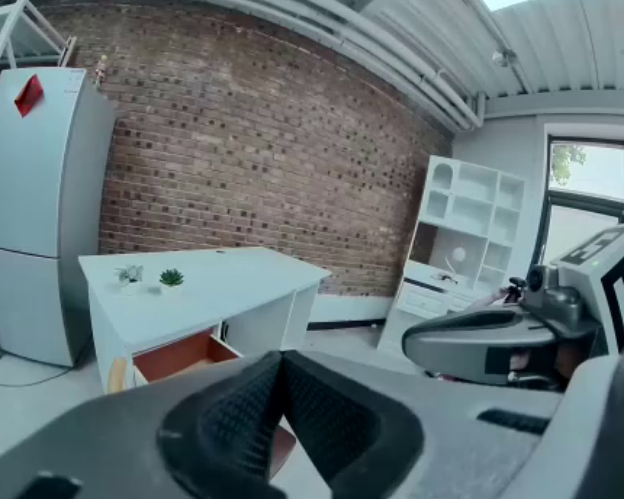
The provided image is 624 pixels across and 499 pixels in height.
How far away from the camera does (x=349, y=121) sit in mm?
1795

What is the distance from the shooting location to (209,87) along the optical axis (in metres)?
1.21

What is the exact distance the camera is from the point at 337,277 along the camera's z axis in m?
2.16

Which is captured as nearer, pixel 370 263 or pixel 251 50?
pixel 251 50

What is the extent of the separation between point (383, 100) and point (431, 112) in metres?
0.78

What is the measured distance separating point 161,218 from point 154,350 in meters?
1.11

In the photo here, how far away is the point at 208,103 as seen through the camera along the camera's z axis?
48.86 inches

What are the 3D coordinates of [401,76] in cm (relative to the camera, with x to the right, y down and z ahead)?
(93.8, -169.2, 180.1)

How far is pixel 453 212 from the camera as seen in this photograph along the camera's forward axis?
2.04m

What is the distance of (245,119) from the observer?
1394 millimetres

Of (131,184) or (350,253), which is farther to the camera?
(350,253)

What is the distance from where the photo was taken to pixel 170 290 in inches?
21.82

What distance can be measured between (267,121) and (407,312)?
196.8cm

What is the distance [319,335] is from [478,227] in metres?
1.89

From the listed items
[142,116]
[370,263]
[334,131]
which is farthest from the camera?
[370,263]

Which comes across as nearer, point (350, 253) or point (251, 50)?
point (251, 50)

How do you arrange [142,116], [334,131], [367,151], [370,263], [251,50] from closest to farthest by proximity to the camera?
[142,116] < [251,50] < [334,131] < [367,151] < [370,263]

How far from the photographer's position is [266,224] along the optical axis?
167.1cm

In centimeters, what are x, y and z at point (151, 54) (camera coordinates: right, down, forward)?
(-104.5, -136.5, 94.5)

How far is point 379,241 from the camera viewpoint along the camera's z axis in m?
2.31

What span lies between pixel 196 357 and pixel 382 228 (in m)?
2.08

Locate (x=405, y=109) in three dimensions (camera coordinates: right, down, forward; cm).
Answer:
(104.7, -148.5, 208.4)

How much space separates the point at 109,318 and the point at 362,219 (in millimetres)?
2039
